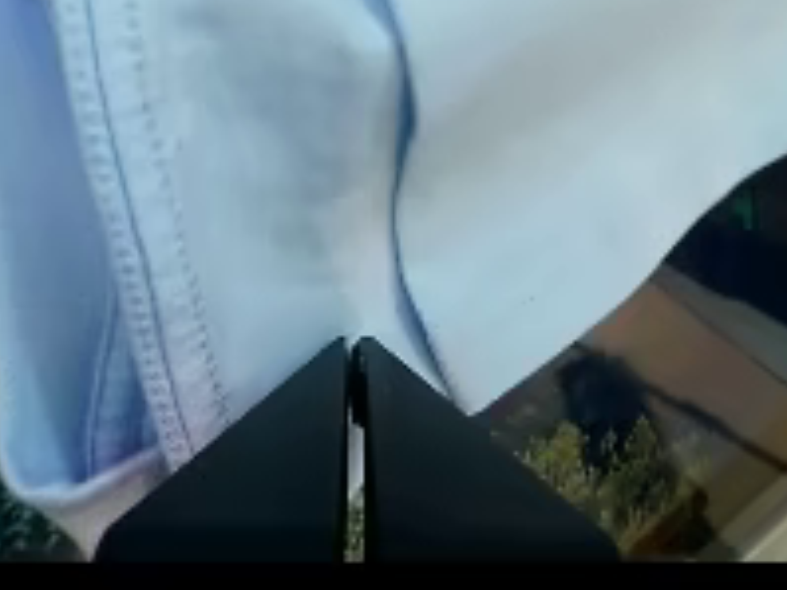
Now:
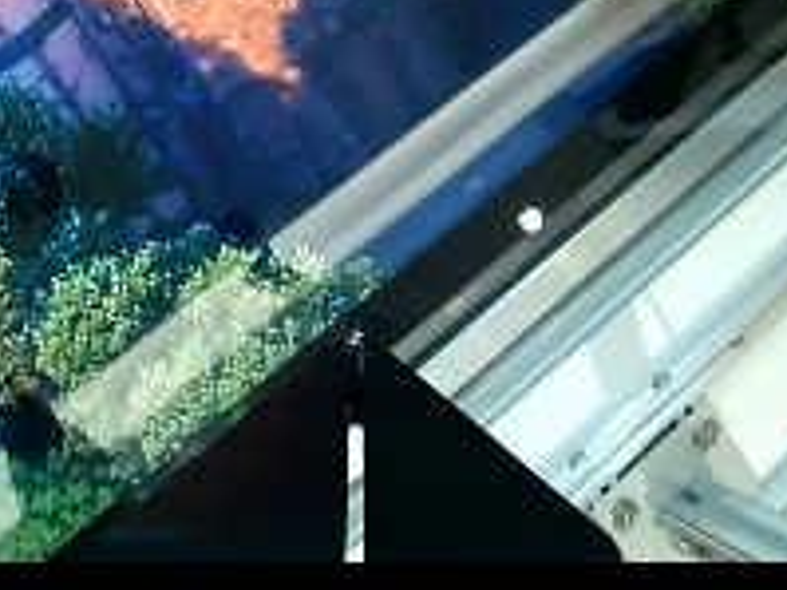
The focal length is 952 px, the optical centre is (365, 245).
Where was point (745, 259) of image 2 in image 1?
out of view
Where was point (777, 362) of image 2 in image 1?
out of view
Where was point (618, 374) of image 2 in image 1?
out of view
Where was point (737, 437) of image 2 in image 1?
out of view
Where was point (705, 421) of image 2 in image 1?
out of view
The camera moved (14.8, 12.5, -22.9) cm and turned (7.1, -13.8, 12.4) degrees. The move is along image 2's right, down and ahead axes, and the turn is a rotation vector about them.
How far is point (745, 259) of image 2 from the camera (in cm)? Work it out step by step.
Match in image 1: out of view, so can't triangulate
Estimated depth: about 56.5 cm
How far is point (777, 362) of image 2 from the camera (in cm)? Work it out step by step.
Match in image 1: out of view, so can't triangulate
Estimated depth: about 58.8 cm
